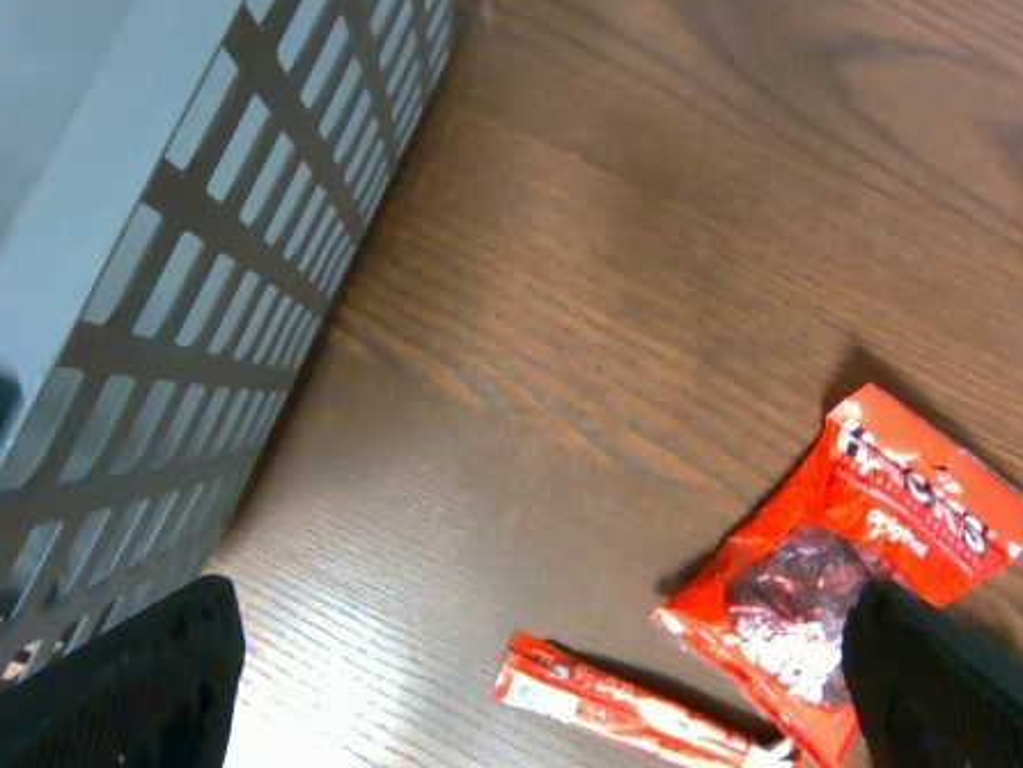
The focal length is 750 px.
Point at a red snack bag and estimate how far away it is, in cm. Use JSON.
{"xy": [891, 507], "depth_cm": 34.7}
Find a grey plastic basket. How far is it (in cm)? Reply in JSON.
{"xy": [198, 90], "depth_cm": 12.2}
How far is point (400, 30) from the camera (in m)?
0.258
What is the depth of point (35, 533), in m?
0.164
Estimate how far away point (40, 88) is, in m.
0.378
